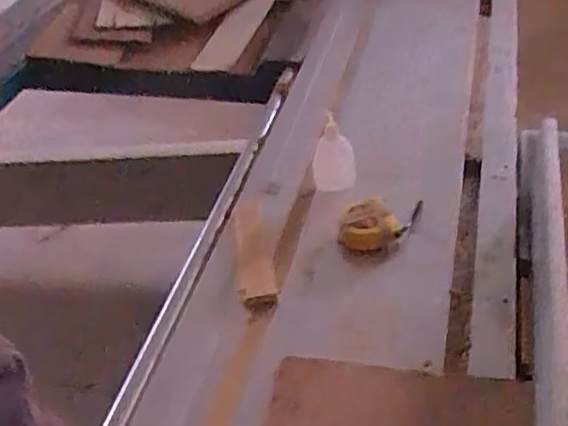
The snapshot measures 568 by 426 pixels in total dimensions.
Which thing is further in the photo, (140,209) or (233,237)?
(140,209)

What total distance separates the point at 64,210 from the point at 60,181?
87 millimetres

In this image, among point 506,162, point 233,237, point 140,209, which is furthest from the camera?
point 140,209

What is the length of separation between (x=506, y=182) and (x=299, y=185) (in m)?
0.225

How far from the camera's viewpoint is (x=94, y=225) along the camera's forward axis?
1861 mm

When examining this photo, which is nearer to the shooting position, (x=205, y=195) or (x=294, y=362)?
(x=294, y=362)

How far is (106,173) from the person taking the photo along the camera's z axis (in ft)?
5.862

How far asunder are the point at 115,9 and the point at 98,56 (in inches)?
3.81

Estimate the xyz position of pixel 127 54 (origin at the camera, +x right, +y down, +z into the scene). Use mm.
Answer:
(-259, -263, 1090)

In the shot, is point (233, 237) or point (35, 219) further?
point (35, 219)

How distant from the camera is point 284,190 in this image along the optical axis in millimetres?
726

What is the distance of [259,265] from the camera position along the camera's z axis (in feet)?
2.012

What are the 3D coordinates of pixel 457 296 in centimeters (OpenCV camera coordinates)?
(15.8, 7.6, 58.5)

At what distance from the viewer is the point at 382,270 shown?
1.991ft

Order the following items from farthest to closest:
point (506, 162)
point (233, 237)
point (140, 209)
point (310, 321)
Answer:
point (140, 209) → point (506, 162) → point (233, 237) → point (310, 321)

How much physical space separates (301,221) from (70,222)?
138.0cm

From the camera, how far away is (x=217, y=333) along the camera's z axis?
58.4 cm

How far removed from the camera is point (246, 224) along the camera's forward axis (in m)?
0.659

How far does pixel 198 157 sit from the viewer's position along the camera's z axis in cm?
168.3

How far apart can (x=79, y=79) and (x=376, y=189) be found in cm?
58.8

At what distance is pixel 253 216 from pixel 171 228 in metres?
1.177

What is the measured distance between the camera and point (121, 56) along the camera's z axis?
1.080 m

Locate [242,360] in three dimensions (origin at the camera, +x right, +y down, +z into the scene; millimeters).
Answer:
(-35, 127, 560)
